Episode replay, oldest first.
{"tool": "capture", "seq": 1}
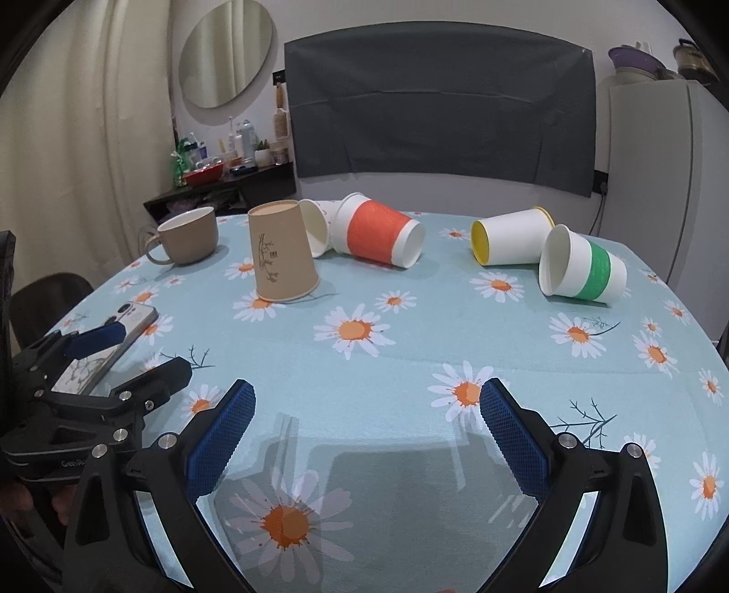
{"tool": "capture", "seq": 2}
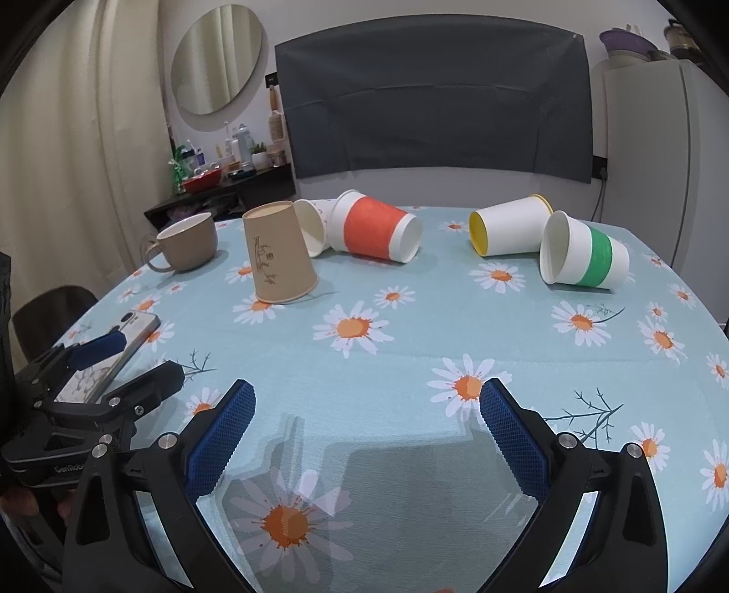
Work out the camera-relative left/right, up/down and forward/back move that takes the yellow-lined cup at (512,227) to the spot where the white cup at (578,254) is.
right by 32 millimeters, down by 38 millimeters, back by 70 millimeters
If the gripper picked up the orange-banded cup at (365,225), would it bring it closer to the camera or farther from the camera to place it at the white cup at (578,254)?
closer
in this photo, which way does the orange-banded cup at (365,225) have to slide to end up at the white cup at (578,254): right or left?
right
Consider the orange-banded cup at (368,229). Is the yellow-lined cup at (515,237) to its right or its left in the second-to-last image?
right
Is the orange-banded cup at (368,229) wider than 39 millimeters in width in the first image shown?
yes
